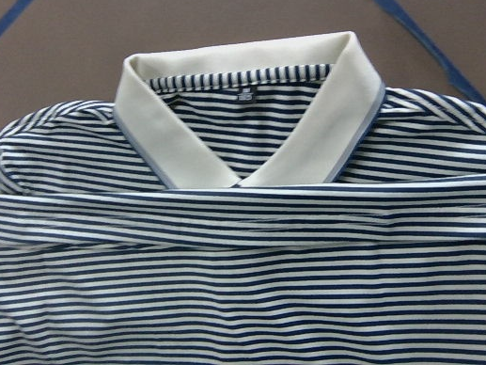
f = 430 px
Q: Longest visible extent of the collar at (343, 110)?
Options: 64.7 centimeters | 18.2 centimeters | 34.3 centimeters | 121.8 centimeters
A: 18.2 centimeters
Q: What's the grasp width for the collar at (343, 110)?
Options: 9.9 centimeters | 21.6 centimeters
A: 9.9 centimeters
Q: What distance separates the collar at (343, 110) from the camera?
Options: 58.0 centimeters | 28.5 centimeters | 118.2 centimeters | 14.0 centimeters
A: 28.5 centimeters
